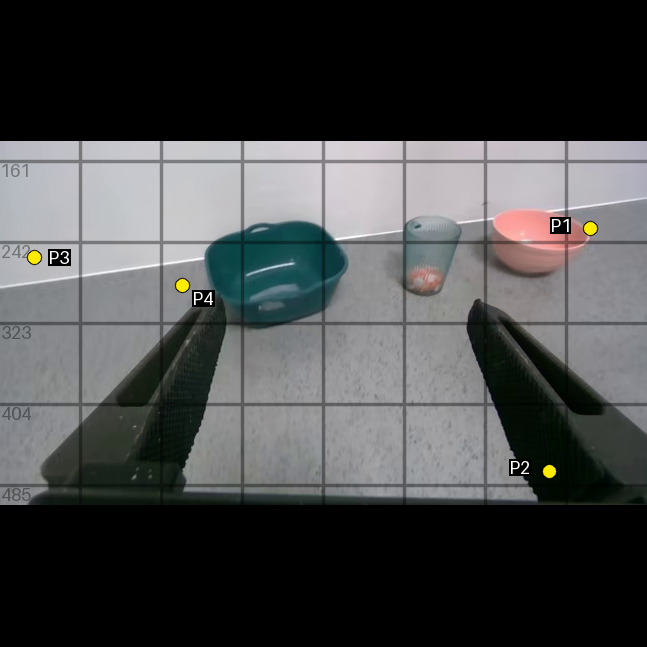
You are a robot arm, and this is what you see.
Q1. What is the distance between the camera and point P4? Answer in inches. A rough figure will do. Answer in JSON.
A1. {"estimate_in": 24}

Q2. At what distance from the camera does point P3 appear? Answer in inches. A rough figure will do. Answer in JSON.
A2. {"estimate_in": 24}

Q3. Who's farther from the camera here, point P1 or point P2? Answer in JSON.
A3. {"estimate": "point P1"}

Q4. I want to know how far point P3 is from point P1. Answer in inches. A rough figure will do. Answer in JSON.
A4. {"estimate_in": 44}

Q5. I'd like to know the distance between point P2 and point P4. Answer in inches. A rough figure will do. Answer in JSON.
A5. {"estimate_in": 25}

